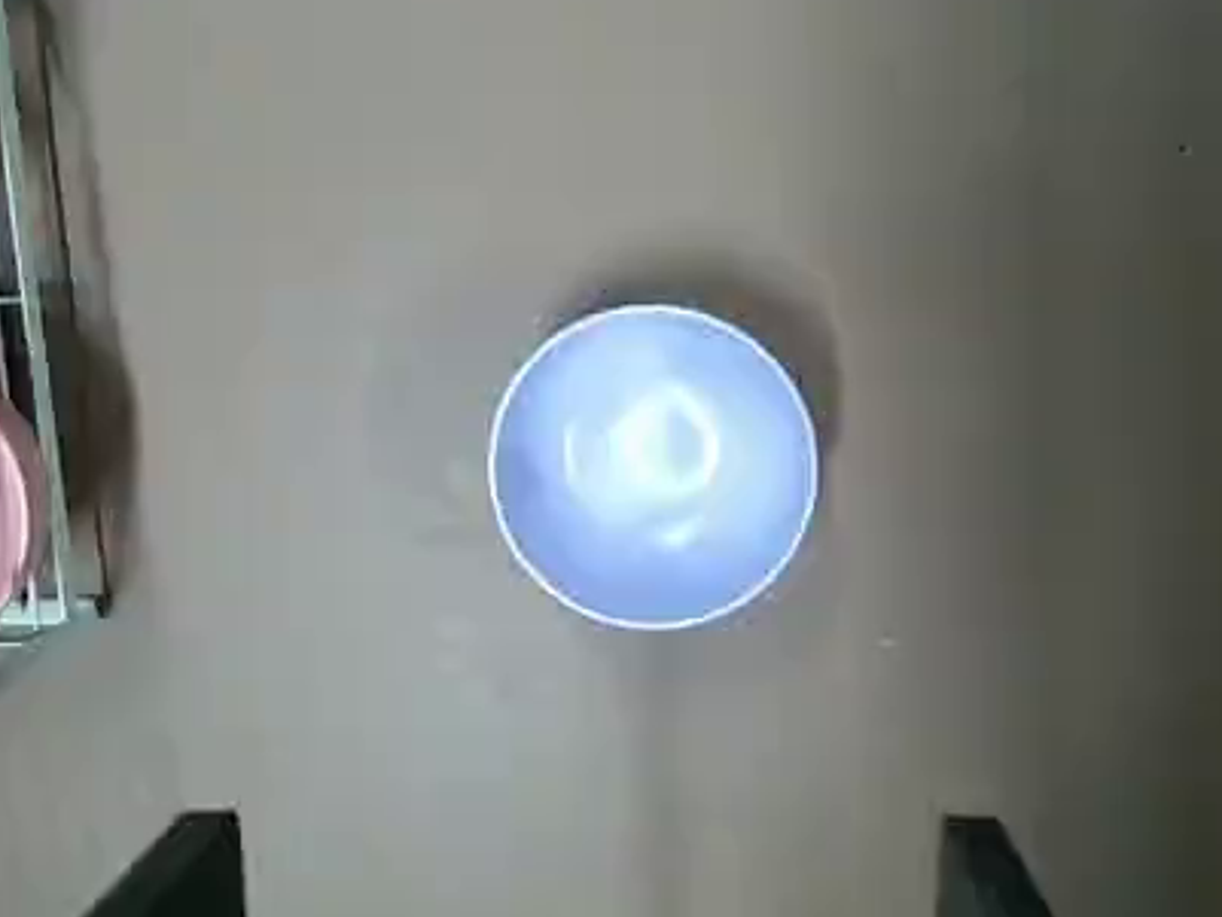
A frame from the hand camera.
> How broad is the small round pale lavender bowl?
13.7 cm wide.
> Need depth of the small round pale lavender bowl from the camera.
I'd say 51.4 cm.
